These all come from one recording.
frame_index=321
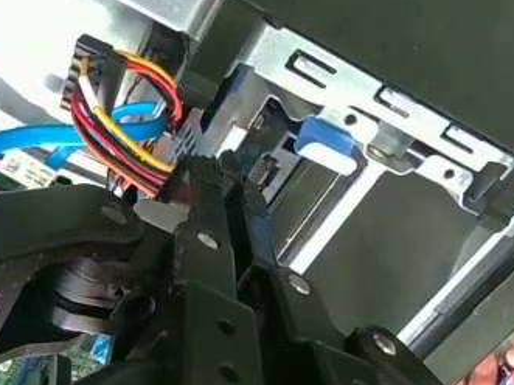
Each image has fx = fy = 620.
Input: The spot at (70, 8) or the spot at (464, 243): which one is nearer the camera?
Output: spot at (464, 243)
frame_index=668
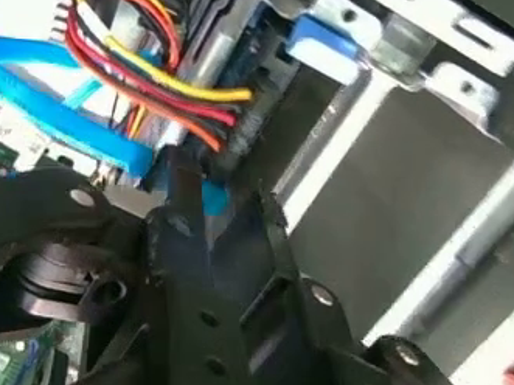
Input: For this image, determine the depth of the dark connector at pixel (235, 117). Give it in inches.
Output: 6.1
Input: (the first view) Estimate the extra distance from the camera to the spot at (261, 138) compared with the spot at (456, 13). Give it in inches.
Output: 1.4
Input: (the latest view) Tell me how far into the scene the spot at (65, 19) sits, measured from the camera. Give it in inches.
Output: 6.4
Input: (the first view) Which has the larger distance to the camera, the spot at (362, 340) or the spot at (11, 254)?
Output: spot at (362, 340)
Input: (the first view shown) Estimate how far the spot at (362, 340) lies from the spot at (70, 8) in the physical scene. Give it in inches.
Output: 9.2
